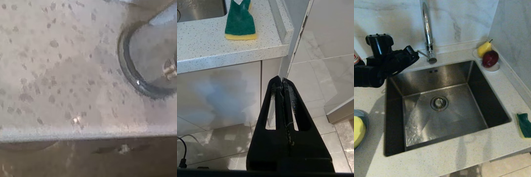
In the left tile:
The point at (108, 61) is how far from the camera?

252 millimeters

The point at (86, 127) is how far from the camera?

230 millimeters

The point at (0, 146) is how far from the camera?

218 millimeters

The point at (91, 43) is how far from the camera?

251 millimeters

